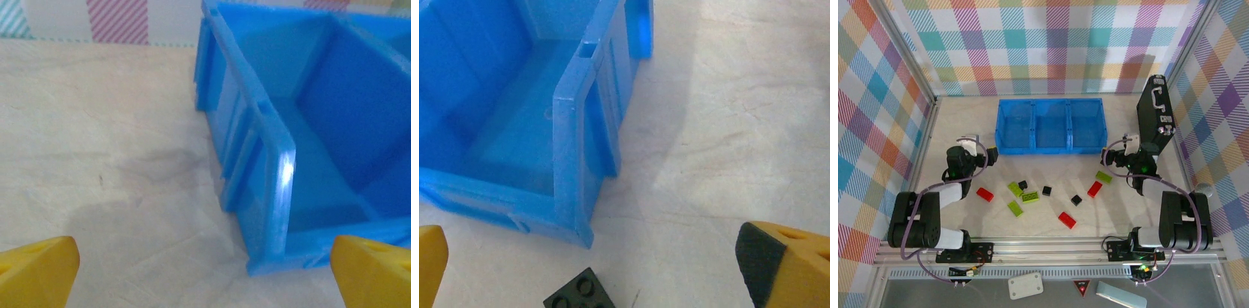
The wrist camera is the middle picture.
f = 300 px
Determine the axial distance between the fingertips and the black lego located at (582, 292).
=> 1.5 in.
